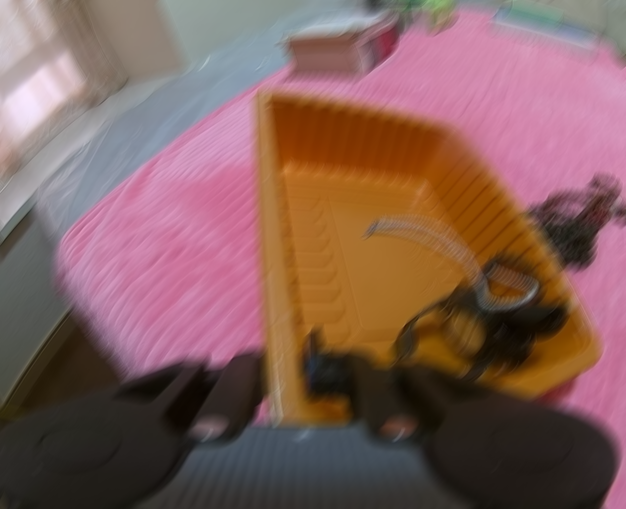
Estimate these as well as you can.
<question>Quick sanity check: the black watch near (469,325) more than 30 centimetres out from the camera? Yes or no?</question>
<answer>no</answer>
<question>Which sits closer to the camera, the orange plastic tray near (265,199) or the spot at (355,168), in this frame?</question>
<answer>Looks like the orange plastic tray near (265,199).</answer>
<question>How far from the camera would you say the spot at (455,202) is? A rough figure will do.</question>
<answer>27 centimetres from the camera.</answer>
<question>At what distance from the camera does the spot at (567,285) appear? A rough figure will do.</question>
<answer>That's 17 centimetres.</answer>
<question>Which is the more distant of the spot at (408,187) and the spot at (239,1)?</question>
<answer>The spot at (239,1) lies farther out.</answer>
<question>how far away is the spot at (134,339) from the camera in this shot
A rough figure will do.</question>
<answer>Its depth is about 26 centimetres.</answer>
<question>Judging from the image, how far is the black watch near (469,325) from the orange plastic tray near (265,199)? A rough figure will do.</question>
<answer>The distance is about 14 centimetres.</answer>
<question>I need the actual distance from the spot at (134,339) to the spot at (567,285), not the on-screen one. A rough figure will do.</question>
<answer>Estimated: 35 centimetres.</answer>
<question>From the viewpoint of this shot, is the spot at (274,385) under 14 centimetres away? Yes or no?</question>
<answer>yes</answer>
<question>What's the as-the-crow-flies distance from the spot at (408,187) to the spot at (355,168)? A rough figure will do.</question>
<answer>~6 centimetres</answer>
